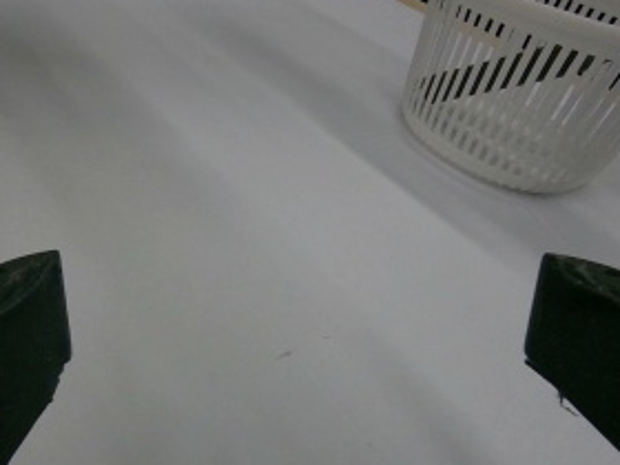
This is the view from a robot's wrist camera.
Input: need distance the basket @ <552, 83> to the spot at pixel <435, 313>
Use cm.
Output: Approximately 13.0 cm.
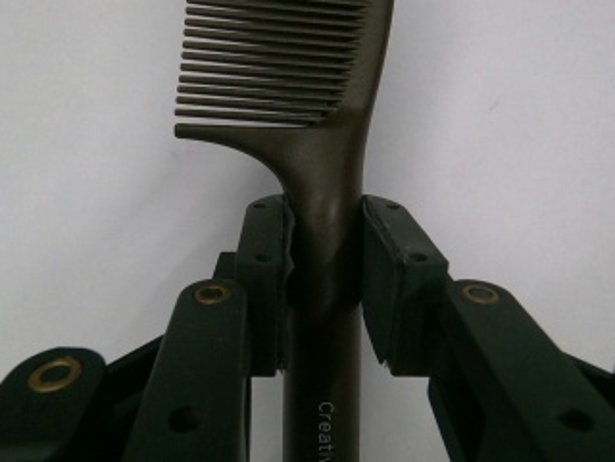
Input: need distance the spot at pixel <283, 166> to the comb @ <310, 145>
Use cm.
Output: Approximately 0.7 cm.
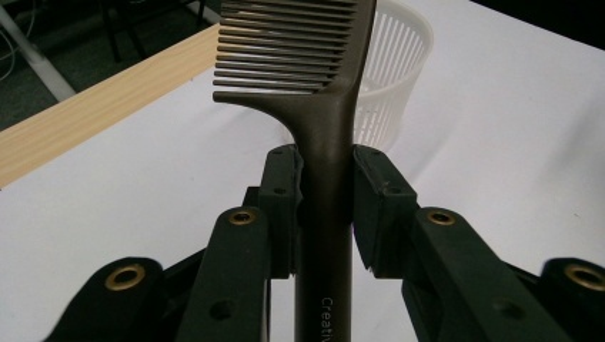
Input: need distance the basket @ <400, 59> to the spot at pixel <388, 144>
Use cm.
Output: Approximately 8.1 cm.
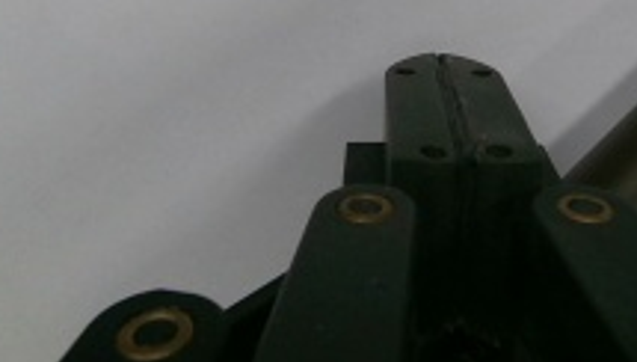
Input: need distance the spot at pixel <626, 215> to the spot at pixel <499, 69>
Use cm.
Output: Approximately 4.9 cm.
